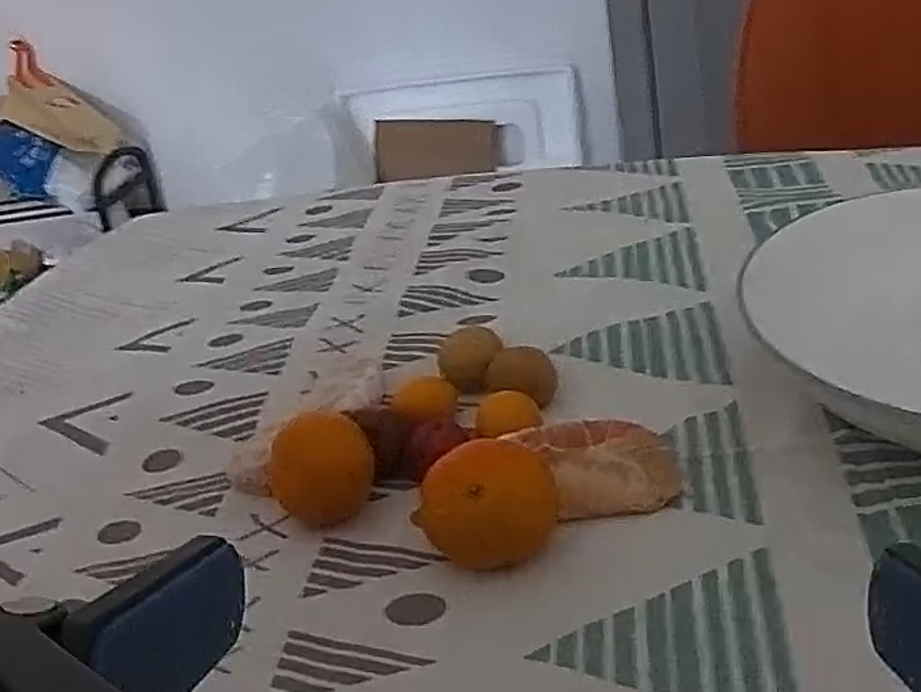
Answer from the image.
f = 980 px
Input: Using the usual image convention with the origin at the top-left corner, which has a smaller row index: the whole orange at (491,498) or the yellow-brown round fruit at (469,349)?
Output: the yellow-brown round fruit
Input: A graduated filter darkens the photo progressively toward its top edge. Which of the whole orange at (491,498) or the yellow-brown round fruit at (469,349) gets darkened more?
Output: the yellow-brown round fruit
